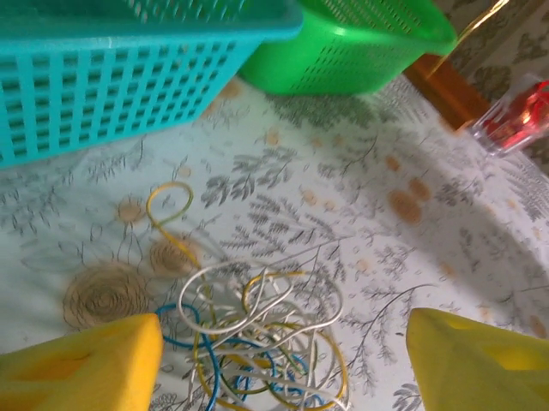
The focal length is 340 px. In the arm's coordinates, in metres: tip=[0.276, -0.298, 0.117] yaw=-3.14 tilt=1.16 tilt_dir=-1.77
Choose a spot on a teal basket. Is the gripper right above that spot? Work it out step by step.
Teal basket: at (96, 72)
Going straight down, the gripper lands at: (206, 384)
Offset right in the picture ≈ -0.081 m
Offset up in the picture ≈ 0.107 m
Picture right, in the arm's axes = (cos(yaw), sin(yaw)) = (cos(-3.14), sin(-3.14)) = (-1.000, -0.002)
Picture up, in the arm's axes = (-sin(yaw), cos(yaw)) = (0.002, -1.000)
Move = offset right × picture right + offset up × picture up = -0.081 × (-1.000, -0.002) + 0.107 × (0.002, -1.000) = (0.081, -0.107) m
Goal = tip + move = (0.276, -0.298) + (0.081, -0.107) = (0.357, -0.405) m
Distance to move = √(0.081² + (-0.107)²) = 0.134 m
Lined up (within 0.02 m)? 0.134 ≥ 0.02, so no
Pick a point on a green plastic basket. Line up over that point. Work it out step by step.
Green plastic basket: at (364, 34)
Going straight down, the gripper lands at: (206, 384)
Offset right in the picture ≈ 0.069 m
Offset up in the picture ≈ 0.227 m
Picture right, in the arm's axes = (cos(yaw), sin(yaw)) = (cos(-3.14), sin(-3.14)) = (-1.000, -0.002)
Picture up, in the arm's axes = (-sin(yaw), cos(yaw)) = (0.002, -1.000)
Move = offset right × picture right + offset up × picture up = 0.069 × (-1.000, -0.002) + 0.227 × (0.002, -1.000) = (-0.069, -0.227) m
Goal = tip + move = (0.276, -0.298) + (-0.069, -0.227) = (0.207, -0.525) m
Distance to move = √((-0.069)² + (-0.227)²) = 0.237 m
Lined up already (within 0.02 m)? 0.237 ≥ 0.02, so no
